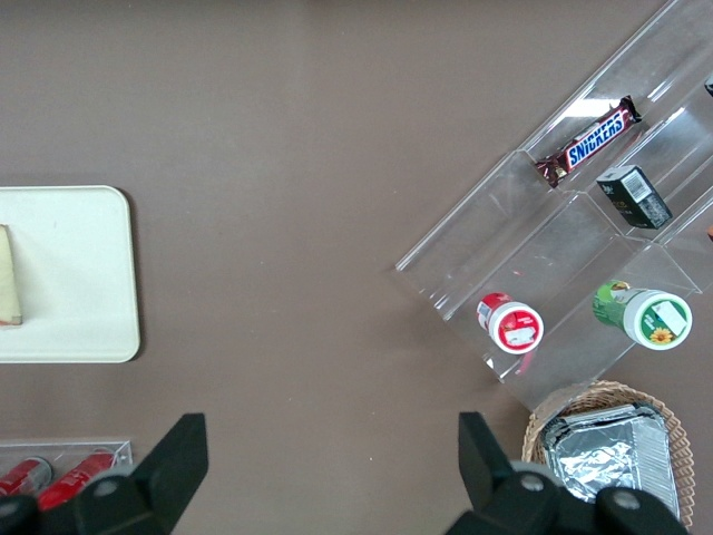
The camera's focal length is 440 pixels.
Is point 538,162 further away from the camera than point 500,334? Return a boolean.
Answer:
true
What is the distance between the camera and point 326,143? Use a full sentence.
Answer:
The estimated depth of point 326,143 from the camera is 23.2 in.
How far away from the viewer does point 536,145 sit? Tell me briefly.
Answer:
Point 536,145 appears at a camera distance of 22.6 in.
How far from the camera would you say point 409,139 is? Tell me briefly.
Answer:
Point 409,139 has a depth from the camera of 23.0 in.
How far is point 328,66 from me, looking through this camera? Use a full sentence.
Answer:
The distance from the camera to point 328,66 comes out to 22.7 in.
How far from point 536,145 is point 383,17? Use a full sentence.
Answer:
The direct distance between point 383,17 and point 536,145 works out to 10.1 in.
